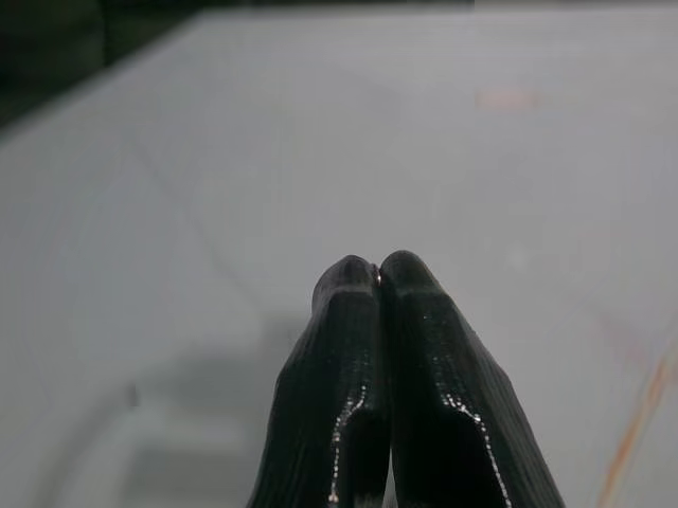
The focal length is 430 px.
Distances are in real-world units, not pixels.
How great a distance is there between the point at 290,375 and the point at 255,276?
11.3cm

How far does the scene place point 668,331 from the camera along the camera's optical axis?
0.144m

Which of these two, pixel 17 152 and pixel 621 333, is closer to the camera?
pixel 621 333

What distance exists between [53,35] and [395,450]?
104.0cm

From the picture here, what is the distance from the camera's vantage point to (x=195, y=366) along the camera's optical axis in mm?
140

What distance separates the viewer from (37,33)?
32.36 inches

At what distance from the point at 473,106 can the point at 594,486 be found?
26.5 cm

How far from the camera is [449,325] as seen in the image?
2.67 inches

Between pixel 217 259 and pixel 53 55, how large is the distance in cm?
91.9

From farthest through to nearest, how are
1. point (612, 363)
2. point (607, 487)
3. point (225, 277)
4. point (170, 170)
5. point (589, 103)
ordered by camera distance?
point (589, 103) > point (170, 170) > point (225, 277) > point (612, 363) > point (607, 487)

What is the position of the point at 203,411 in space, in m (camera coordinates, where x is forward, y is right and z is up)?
(0.127, -0.039, -0.049)

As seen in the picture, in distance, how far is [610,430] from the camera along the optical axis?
11.9cm

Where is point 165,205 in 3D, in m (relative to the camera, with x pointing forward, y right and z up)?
(0.220, -0.087, 0.021)

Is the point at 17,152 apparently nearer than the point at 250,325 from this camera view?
No

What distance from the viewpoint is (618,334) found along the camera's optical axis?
0.144 metres

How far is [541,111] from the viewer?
303 mm

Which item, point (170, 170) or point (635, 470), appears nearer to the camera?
point (635, 470)

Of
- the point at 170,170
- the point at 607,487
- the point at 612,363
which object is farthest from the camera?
the point at 170,170

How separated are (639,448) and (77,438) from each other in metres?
0.156

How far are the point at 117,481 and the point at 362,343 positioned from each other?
0.092m

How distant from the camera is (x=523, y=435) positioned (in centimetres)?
6.1

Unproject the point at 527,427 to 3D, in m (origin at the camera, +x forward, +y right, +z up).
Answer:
(0.062, 0.028, -0.026)

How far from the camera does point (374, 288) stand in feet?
0.273
